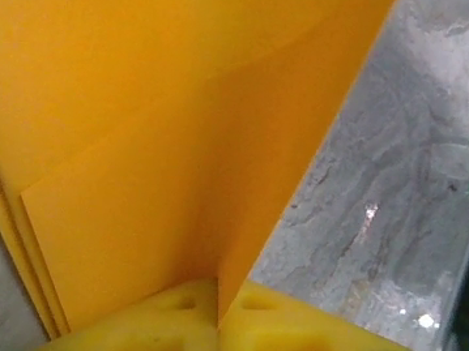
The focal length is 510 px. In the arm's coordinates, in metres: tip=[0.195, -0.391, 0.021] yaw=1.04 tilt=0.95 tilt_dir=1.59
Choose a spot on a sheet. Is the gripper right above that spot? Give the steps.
Sheet: pixel (175, 22)
Spot straight below the gripper: (194, 300)
Offset right in the picture ≈ -0.007 m
Offset up in the picture ≈ 0.052 m
Picture right, in the arm's axes = (cos(yaw), sin(yaw)) = (cos(1.04), sin(1.04)) = (0.506, 0.862)
Picture up, in the arm's axes = (-sin(yaw), cos(yaw)) = (-0.862, 0.506)
Move = offset right * picture right + offset up * picture up = -0.007 * (0.506, 0.862) + 0.052 * (-0.862, 0.506) = (-0.048, 0.020) m
Target = tip + move = (0.195, -0.391) + (-0.048, 0.020) = (0.147, -0.371) m
Length of the move = sqrt((-0.048)^2 + 0.020^2) = 0.052 m
Lined up (within 0.02 m)? 0.052 >= 0.02, so no
